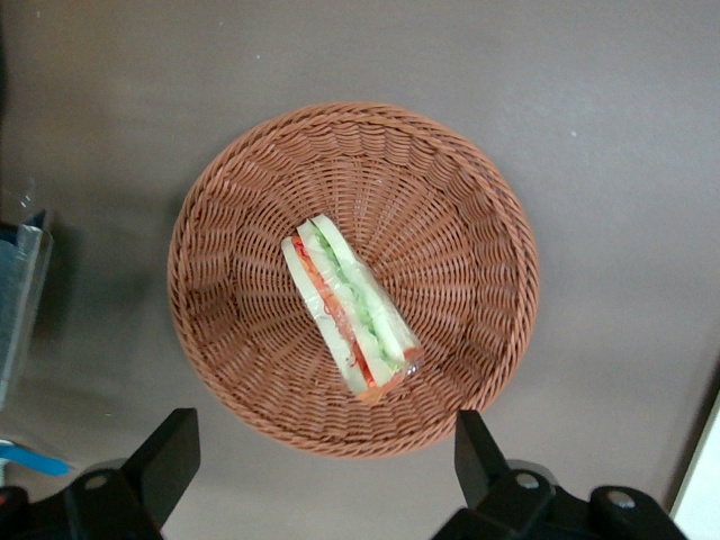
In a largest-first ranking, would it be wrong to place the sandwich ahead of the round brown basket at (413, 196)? yes
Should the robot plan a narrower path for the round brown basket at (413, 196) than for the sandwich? no
